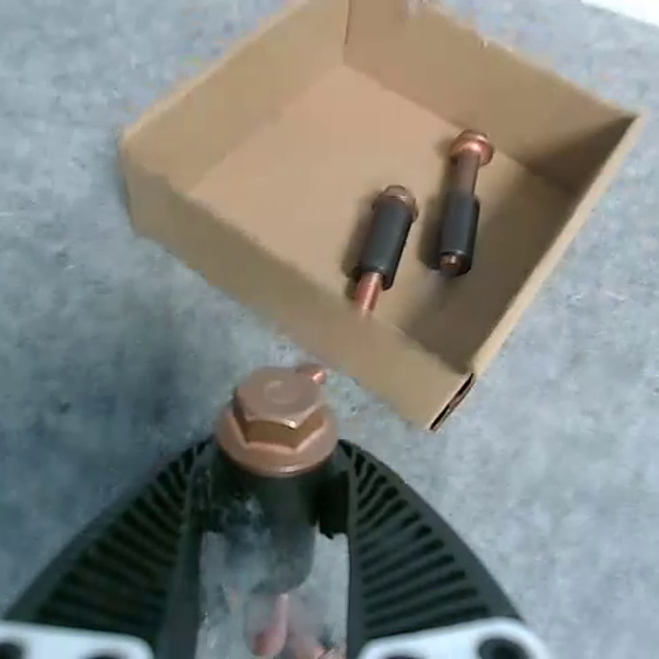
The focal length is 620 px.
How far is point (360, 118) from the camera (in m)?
0.309
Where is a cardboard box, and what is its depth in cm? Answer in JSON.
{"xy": [254, 170], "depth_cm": 28.4}
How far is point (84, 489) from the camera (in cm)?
20.8
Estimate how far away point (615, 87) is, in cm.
35.0
